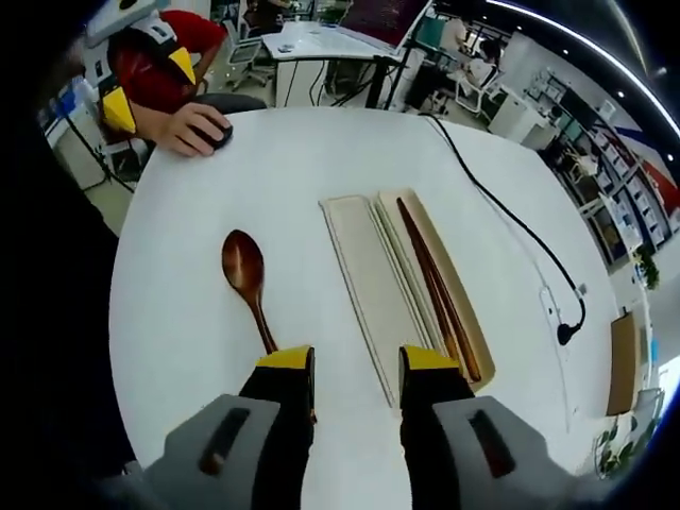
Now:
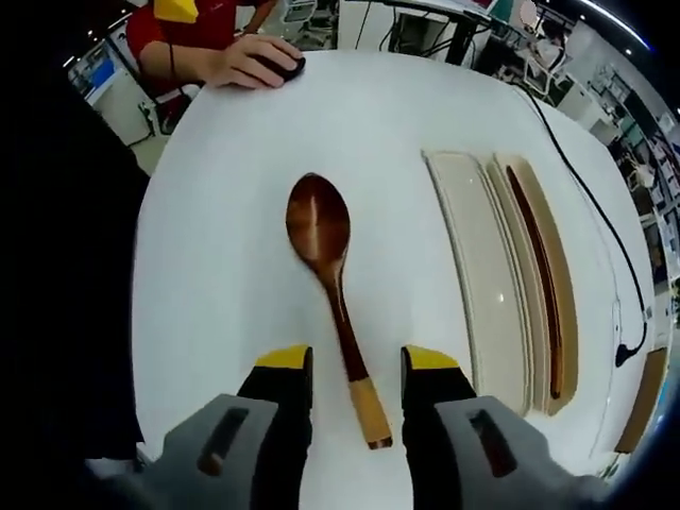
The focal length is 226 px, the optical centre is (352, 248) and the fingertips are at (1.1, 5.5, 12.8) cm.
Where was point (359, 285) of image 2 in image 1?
[273, 305]
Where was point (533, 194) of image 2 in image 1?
[421, 219]
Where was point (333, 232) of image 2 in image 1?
[252, 270]
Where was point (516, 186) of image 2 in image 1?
[406, 214]
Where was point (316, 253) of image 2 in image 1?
[242, 284]
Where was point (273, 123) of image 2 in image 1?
[207, 189]
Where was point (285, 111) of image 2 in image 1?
[214, 176]
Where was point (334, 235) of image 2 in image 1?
[253, 272]
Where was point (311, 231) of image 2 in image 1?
[238, 270]
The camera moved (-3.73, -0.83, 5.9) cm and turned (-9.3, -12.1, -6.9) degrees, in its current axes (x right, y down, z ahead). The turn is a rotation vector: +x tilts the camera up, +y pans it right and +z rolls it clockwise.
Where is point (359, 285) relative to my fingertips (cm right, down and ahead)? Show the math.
Match in image 1: (273, 305)
Lens distortion: too large to triangulate
Depth ≈ 13.8 cm
Right of the camera = (x − centre x) × depth ÷ focal length = (359 − 352) × 13.8 ÷ 226 = 0.4 cm
Down from the camera = (y − centre y) × depth ÷ focal length = (285 − 248) × 13.8 ÷ 226 = 2.3 cm
From the fingertips = (right, down, depth) − fingertips = (0.4, 2.3, 13.8) − (1.1, 5.5, 12.8) = (-0.7, -3.2, 1.0) cm
Between the fingers? no
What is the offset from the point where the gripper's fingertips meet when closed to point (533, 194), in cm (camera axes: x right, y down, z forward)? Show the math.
Match in image 1: (421, 219)
Lens distortion: too large to triangulate
Depth ≈ 15.8 cm
Right of the camera ≈ 17.3 cm
Down from the camera ≈ -5.1 cm
From the fingertips = (right, down, depth) − fingertips = (17.3, -5.1, 15.8) − (1.1, 5.5, 12.8) = (16.2, -10.6, 3.0) cm
Between the fingers? no
